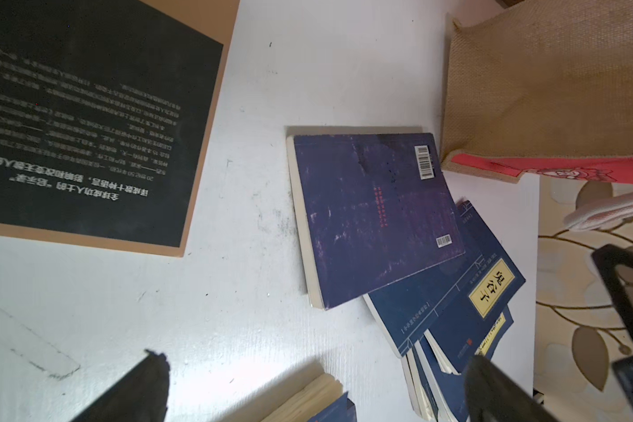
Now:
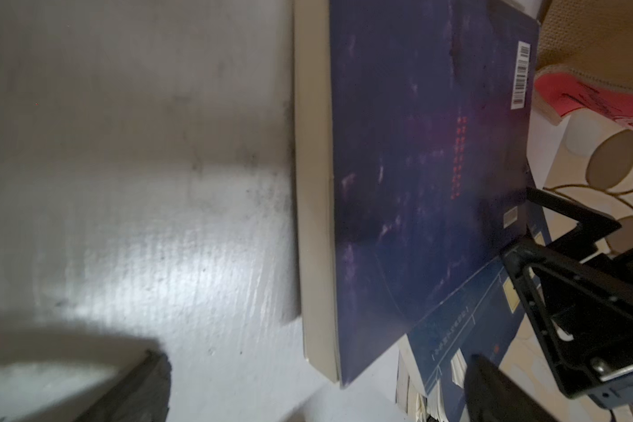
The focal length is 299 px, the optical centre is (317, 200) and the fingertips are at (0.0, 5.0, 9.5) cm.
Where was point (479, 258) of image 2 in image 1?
[419, 263]
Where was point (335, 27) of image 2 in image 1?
[300, 166]
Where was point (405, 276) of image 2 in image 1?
[356, 262]
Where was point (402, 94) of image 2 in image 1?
[335, 182]
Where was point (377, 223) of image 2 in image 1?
[332, 234]
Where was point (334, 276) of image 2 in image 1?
[313, 254]
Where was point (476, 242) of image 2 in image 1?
[413, 253]
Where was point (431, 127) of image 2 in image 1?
[356, 193]
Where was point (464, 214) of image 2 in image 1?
[395, 236]
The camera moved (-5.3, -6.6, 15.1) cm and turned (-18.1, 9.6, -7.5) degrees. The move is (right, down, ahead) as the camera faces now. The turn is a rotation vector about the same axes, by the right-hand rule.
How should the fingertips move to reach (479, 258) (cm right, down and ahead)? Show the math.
Match in image 1: (419, 263)
Lens distortion: small
Without the rotation = (419, 263) rotated by (18.1, -9.6, 7.5) degrees = (361, 176)
Disparity in x = 361 - 479 = -118 px
Pixels from centre = 361 - 317 = 44 px
Depth = (focal length * move right - pixels from centre * move ahead) / disparity = (299 * (-5.3) - 44 * 15.1) / (-118) = (-1584.7 - 664.4) / (-118) = -2249.1 / (-118) = 19.1 cm
Right of the camera: about 10.4 cm
Down from the camera: about 3.4 cm
Offset = (right, down, depth) - fingertips = (10.4, 3.4, 19.1) - (0.0, 5.0, 9.5) = (10.4, -1.6, 9.6) cm
Between the fingers? no
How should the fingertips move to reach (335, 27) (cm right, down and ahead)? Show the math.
Match in image 1: (300, 166)
Lens distortion: small
Without the rotation = (300, 166) rotated by (18.1, -9.6, 7.5) degrees = (256, 55)
Disparity in x = 256 - 335 = -79 px
Pixels from centre = 256 - 317 = -61 px
Depth = (focal length * move right - pixels from centre * move ahead) / disparity = (299 * (-5.3) - (-61) * 15.1) / (-79) = (-1584.7 - (-921.1)) / (-79) = -663.6 / (-79) = 8.4 cm
Right of the camera: about 0.5 cm
Down from the camera: about -4.6 cm
Offset = (right, down, depth) - fingertips = (0.5, -4.6, 8.4) - (0.0, 5.0, 9.5) = (0.5, -9.6, -1.1) cm
Between the fingers? no
